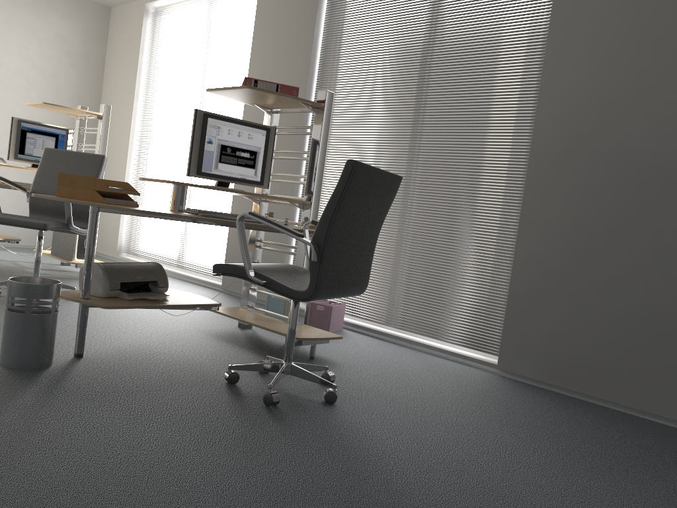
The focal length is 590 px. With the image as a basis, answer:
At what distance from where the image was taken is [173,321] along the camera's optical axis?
3838mm

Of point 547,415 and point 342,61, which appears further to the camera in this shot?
point 342,61

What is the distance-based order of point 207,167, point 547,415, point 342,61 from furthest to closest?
point 342,61 > point 207,167 > point 547,415

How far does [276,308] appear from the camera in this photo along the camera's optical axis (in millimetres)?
4452

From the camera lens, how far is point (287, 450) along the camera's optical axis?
6.56 ft

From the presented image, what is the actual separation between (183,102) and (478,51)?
3.60m

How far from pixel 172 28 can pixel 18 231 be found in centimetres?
290

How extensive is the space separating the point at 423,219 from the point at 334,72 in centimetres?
151

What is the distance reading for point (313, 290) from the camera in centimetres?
237

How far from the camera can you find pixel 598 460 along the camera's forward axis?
2.32 m

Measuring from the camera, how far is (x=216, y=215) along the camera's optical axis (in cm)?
281

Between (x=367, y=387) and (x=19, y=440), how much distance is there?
159cm

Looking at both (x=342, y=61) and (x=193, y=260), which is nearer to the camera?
(x=342, y=61)

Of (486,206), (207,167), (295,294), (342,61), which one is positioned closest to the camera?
(295,294)

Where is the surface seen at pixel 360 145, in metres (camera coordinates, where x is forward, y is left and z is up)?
(4.52, -0.17, 0.84)

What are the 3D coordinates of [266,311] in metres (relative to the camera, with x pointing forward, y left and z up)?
(3.81, 0.47, -0.38)

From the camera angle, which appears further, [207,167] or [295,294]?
[207,167]

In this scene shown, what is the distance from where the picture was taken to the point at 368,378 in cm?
308

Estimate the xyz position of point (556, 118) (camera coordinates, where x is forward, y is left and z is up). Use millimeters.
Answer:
(3449, -1281, 795)

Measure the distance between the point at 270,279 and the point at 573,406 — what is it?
1781mm

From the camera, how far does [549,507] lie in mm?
1841

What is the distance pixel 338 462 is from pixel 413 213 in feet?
8.11

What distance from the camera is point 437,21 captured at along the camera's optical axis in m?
4.11
